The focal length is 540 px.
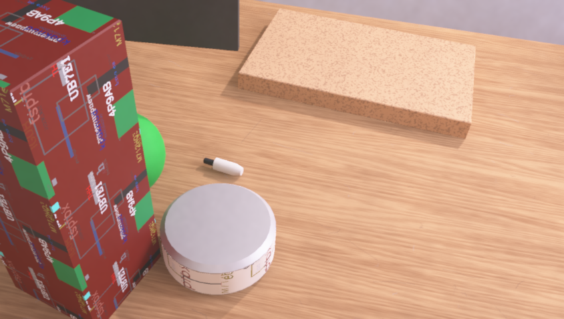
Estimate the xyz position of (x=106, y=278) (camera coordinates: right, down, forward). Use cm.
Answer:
(-11.4, 7.7, 34.8)

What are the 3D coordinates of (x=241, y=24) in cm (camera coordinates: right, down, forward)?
(-5.1, -16.8, 66.8)

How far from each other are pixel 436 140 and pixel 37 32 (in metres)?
0.383

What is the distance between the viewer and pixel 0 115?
240 millimetres

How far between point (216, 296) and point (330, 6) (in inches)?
24.08

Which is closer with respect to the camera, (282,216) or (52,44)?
(52,44)

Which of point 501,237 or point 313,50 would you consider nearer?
point 501,237

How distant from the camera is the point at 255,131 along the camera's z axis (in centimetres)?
52.2

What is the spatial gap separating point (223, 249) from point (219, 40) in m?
0.179

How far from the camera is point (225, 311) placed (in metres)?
0.379

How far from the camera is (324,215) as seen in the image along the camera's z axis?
449mm

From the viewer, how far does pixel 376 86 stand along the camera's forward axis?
21.75 inches

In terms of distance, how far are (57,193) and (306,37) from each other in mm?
401

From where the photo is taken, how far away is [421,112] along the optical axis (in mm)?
525

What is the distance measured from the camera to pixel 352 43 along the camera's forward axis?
2.003 feet

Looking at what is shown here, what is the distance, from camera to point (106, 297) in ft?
1.170

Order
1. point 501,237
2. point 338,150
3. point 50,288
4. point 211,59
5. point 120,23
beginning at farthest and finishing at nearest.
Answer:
point 211,59, point 338,150, point 501,237, point 50,288, point 120,23
